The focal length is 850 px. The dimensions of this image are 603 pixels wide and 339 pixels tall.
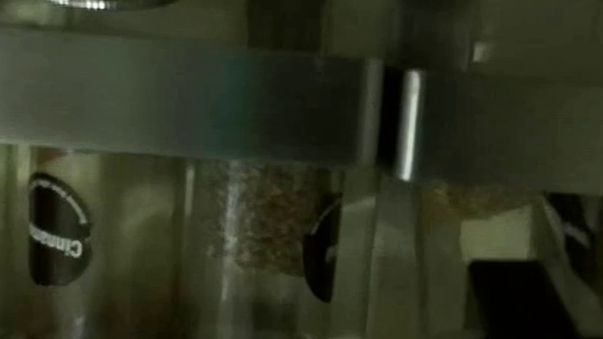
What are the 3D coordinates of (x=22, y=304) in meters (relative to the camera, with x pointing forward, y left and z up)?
(0.240, 0.077, -0.038)

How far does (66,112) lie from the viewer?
18.4 cm

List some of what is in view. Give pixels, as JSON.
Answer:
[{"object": "small clear jar", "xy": [487, 203]}]

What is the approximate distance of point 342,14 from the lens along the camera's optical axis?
267 millimetres

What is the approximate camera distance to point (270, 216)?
228mm

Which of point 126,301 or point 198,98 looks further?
point 126,301

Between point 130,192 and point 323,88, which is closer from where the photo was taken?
point 323,88

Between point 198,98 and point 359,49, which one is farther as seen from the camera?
point 359,49

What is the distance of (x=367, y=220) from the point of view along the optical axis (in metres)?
0.27

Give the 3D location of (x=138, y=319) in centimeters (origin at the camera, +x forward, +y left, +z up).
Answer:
(23.9, 4.5, -4.2)

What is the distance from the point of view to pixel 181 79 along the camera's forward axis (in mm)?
185

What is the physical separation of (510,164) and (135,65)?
84 millimetres

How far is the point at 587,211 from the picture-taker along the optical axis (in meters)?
0.23

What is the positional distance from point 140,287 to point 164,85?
0.07m

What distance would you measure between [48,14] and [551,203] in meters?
0.16

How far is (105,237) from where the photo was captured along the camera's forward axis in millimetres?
230

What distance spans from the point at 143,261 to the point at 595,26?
0.518 feet

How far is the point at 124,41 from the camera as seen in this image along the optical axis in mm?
183
